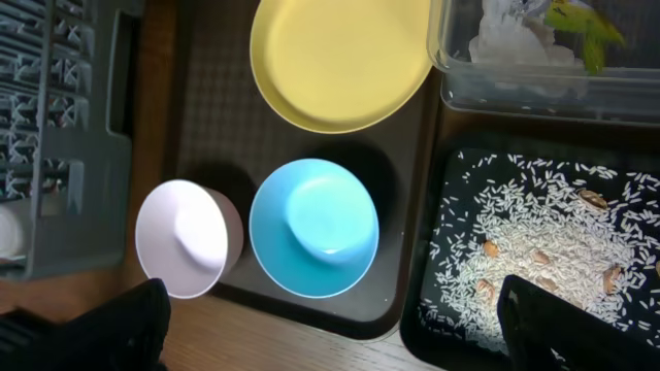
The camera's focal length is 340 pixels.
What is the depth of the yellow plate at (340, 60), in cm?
33.0
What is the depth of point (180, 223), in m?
0.376
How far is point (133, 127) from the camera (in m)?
0.422
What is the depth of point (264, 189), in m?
0.308
